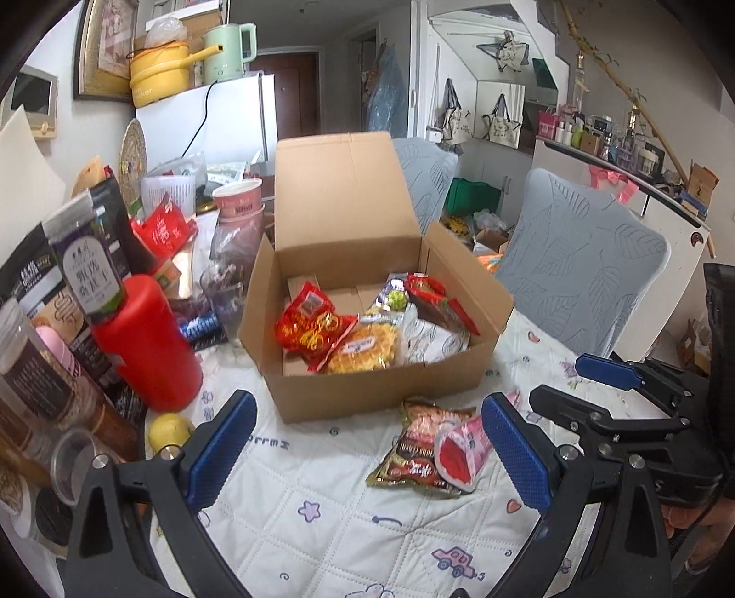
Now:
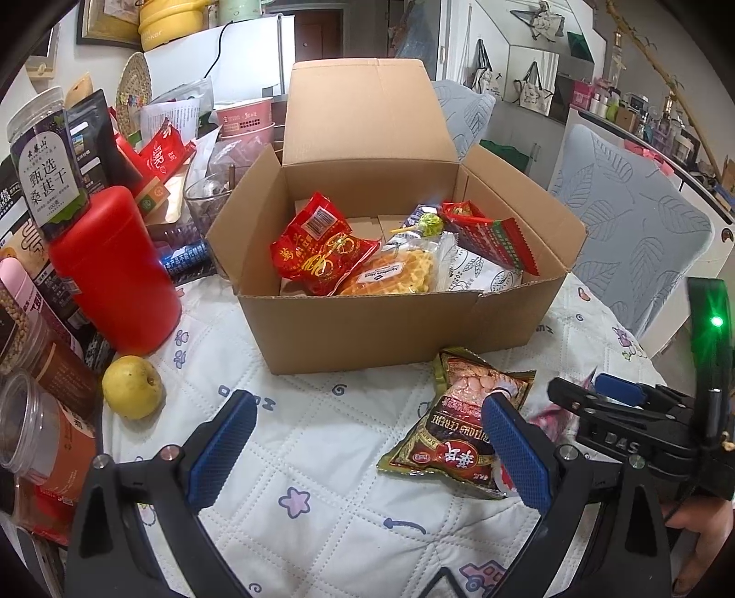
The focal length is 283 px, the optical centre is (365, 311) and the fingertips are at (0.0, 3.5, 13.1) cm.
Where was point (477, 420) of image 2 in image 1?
[430, 444]
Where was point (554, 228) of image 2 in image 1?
[491, 301]
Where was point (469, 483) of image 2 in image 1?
[431, 488]
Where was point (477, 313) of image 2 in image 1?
[428, 373]
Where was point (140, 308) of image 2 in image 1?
[170, 374]
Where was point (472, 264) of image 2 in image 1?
[428, 332]
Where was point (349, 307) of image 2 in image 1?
[337, 379]
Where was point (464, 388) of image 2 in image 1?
[420, 423]
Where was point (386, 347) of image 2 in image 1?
[365, 401]
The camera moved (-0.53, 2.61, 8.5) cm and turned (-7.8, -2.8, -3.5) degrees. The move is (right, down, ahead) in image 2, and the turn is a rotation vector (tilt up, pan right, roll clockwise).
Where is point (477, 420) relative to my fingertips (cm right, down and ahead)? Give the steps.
Match in image 1: (430, 444)
Lens distortion: too large to triangulate
Estimated depth: about 15.5 cm
Right of the camera: about 6.9 cm
Down from the camera: about 6.7 cm
Offset = (right, down, depth) - fingertips = (6.9, 6.7, 15.5) - (0.0, 3.5, 13.1) = (6.9, 3.2, 2.4) cm
Between the fingers? no
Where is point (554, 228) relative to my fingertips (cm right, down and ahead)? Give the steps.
Match in image 1: (491, 301)
Lens distortion: too large to triangulate
Estimated depth: about 18.6 cm
Right of the camera: about 15.4 cm
Down from the camera: about -6.7 cm
Offset = (right, down, depth) - fingertips = (15.4, -6.7, 18.6) - (0.0, 3.5, 13.1) = (15.4, -10.2, 5.5) cm
Between the fingers? no
